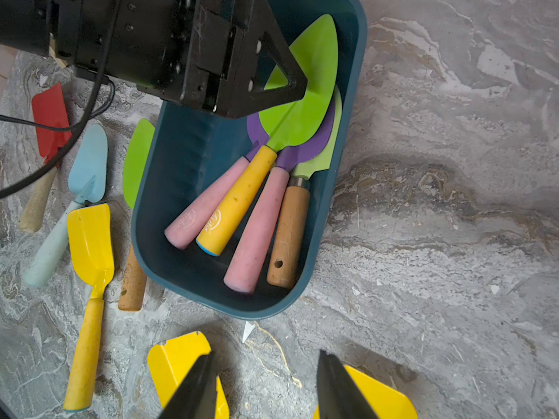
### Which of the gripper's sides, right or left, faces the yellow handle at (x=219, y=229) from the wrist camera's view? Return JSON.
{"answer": "left"}

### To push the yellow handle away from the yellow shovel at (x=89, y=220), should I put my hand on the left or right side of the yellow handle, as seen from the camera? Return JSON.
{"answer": "left"}

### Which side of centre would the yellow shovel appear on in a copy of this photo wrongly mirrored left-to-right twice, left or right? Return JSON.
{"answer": "left"}

